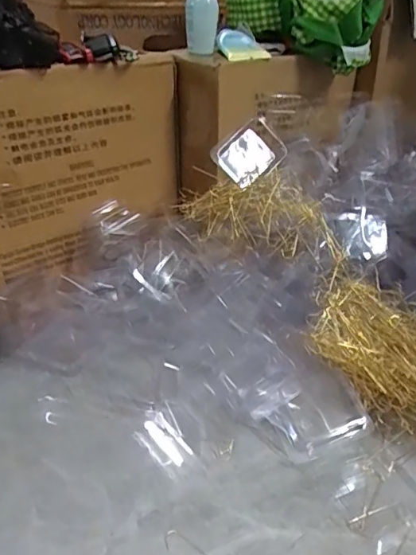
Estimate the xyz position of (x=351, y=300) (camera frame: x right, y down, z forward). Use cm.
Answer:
(14.6, 2.4, 50.1)

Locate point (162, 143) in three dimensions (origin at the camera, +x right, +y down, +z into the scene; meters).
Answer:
(-0.058, -0.170, 0.650)

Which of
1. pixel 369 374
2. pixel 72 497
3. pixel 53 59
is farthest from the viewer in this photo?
pixel 53 59

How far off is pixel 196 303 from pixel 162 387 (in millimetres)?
121

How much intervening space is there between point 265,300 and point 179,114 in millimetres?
260

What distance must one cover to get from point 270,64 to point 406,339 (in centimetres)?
37.9

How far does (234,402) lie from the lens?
0.484 m

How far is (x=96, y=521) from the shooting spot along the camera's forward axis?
0.377 metres

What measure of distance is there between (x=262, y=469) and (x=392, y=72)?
1.980 feet

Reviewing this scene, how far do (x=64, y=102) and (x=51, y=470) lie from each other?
1.210 ft

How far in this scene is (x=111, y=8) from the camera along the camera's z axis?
75.7 centimetres

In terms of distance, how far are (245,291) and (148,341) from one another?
0.129 metres

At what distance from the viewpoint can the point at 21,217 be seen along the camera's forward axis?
566mm

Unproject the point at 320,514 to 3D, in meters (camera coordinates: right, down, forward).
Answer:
(0.089, 0.189, 0.384)

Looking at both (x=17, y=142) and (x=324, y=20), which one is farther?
(x=324, y=20)

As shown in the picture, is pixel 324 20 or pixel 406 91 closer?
pixel 324 20

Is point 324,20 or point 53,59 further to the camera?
point 324,20

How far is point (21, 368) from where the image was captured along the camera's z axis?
0.527m

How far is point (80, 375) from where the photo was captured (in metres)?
0.531

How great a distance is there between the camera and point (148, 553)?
35.6cm

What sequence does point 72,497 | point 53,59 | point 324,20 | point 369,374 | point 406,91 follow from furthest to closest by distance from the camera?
point 406,91 → point 324,20 → point 53,59 → point 369,374 → point 72,497

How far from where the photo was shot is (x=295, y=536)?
0.367 m

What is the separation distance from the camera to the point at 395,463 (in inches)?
16.82
